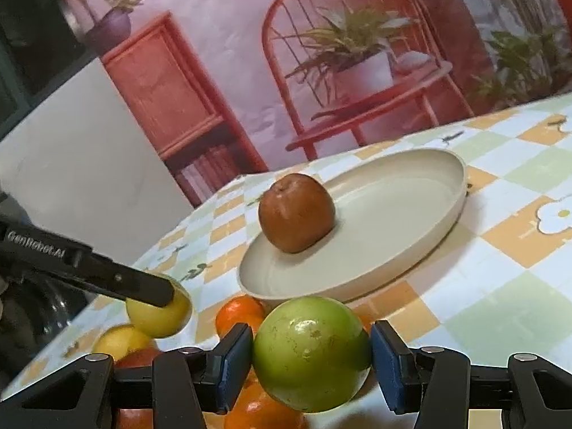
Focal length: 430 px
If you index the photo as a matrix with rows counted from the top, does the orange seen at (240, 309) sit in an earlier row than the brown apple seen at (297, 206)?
no
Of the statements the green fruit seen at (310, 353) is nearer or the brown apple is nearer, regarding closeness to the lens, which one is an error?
the brown apple is nearer
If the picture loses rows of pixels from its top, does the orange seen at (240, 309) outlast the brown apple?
yes
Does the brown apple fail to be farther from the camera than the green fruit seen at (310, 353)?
no
